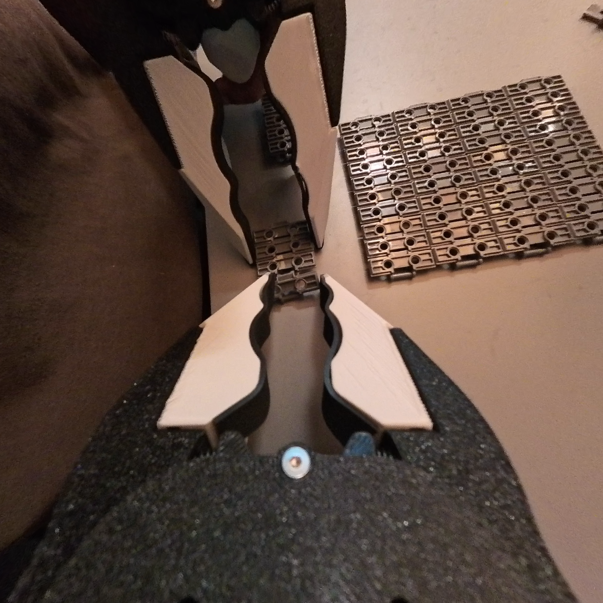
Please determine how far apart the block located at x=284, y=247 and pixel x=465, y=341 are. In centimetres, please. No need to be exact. roughly 12 centimeters
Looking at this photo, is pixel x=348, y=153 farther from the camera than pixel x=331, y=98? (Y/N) Y
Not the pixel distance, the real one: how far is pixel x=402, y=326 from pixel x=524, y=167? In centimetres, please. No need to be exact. roughly 13 centimeters
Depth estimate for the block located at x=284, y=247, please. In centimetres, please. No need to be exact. roughly 17 centimeters
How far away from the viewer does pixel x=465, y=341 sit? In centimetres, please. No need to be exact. roughly 14 centimeters
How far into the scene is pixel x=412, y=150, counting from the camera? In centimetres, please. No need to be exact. roughly 17 centimeters
